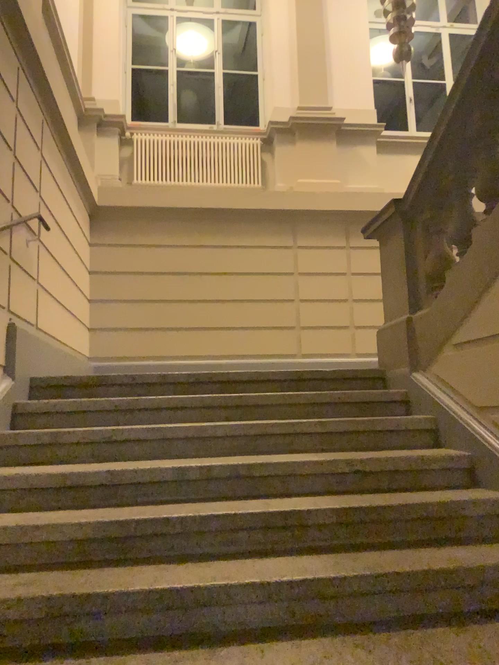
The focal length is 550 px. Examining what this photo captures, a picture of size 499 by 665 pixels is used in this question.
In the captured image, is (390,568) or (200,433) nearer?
(390,568)

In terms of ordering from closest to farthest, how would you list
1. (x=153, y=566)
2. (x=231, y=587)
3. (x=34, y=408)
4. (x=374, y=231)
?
(x=231, y=587)
(x=153, y=566)
(x=34, y=408)
(x=374, y=231)

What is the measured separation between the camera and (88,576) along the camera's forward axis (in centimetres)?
172

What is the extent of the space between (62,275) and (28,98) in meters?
1.47

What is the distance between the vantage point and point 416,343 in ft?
10.4

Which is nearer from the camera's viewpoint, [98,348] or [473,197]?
[473,197]

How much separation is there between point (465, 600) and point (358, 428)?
3.96 feet

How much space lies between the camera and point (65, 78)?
13.0 feet

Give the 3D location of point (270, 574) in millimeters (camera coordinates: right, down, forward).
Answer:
(69, 780, 1737)

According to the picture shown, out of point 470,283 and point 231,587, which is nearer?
point 231,587

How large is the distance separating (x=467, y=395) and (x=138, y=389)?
182cm

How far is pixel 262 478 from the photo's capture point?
7.87 feet

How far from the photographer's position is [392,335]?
3.38m

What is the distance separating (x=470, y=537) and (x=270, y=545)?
2.50ft

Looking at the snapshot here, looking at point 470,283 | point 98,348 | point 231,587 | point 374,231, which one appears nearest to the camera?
point 231,587

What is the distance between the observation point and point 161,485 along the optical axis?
231 centimetres

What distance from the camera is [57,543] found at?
6.43ft

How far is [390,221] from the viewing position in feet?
11.5

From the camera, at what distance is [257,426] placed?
2.91 metres

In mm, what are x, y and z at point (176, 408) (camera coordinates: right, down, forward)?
(-398, 458, 3076)

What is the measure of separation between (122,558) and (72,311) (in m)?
3.07

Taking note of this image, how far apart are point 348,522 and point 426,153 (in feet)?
6.50

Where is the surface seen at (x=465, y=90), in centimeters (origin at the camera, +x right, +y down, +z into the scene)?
(105, -113, 268)
